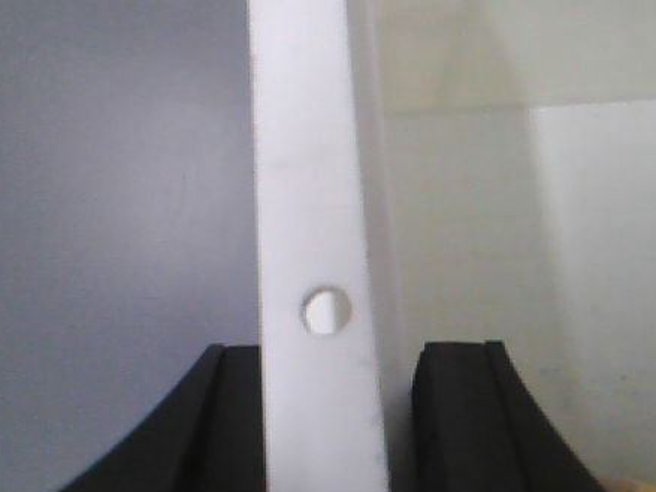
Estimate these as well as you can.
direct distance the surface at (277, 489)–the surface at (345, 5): 2.8 inches
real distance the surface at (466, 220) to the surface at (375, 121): 8.9 inches
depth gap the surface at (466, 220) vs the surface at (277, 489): 9.8 inches
